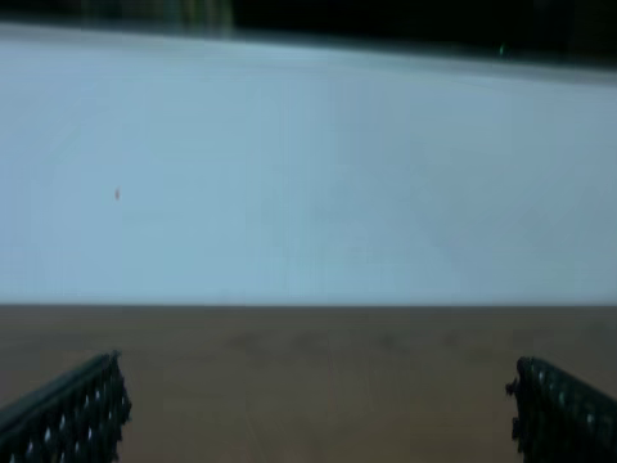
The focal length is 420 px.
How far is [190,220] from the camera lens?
60.7 centimetres

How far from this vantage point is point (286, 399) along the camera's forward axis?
448 millimetres

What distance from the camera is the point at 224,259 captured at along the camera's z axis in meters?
0.628

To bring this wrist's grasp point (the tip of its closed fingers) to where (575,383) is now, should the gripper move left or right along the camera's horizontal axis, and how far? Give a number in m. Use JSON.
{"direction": "right", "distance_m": 0.047}

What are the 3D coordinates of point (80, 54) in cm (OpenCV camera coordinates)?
(-28.4, -22.0, 53.3)

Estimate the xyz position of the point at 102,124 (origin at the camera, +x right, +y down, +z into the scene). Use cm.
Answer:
(-26.9, -14.1, 56.0)

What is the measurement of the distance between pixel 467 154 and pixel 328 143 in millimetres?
207

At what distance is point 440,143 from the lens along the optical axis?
0.597 m

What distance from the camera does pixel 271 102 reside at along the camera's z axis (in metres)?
0.565

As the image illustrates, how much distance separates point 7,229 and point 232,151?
0.329 meters

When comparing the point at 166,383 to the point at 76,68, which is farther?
the point at 76,68

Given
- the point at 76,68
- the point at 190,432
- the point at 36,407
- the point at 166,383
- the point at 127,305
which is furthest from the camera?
the point at 127,305

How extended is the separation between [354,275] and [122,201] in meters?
0.352

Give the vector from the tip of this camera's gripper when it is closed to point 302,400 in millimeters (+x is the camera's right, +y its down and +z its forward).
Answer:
(-10, 147, 352)

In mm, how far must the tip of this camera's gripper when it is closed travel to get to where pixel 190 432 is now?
360

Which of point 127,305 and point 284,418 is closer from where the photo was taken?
point 284,418

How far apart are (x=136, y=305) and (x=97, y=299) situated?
6.0cm

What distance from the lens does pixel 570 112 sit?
59.6 cm

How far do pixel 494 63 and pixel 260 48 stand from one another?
1.058 feet

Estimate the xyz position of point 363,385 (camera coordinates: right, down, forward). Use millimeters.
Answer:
(63, 175, 473)

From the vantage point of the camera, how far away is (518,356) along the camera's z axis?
0.538 m

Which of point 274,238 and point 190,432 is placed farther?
point 274,238

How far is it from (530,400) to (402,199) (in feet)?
1.779

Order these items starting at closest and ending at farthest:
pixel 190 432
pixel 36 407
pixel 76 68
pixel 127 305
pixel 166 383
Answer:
pixel 36 407 < pixel 190 432 < pixel 166 383 < pixel 76 68 < pixel 127 305

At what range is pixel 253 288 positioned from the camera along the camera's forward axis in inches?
25.42

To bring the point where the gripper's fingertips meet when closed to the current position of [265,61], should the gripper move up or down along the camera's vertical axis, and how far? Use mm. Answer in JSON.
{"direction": "up", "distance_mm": 256}

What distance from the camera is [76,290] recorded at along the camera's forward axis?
627mm
